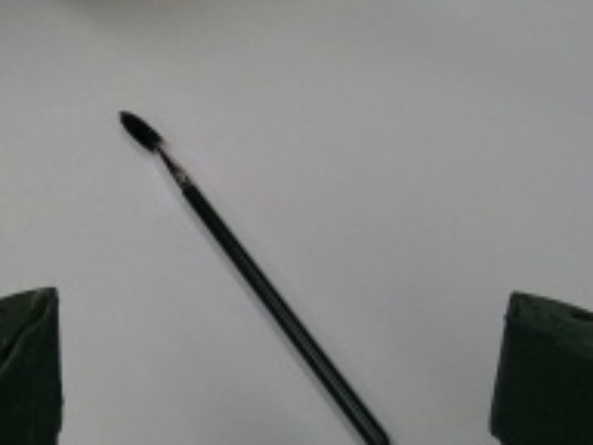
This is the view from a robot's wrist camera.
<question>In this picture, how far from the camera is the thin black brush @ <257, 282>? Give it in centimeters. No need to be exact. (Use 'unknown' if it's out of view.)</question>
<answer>21 cm</answer>
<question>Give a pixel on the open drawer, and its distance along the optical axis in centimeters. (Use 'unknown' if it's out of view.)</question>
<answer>unknown</answer>
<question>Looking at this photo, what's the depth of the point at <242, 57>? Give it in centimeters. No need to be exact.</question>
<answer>29 cm</answer>
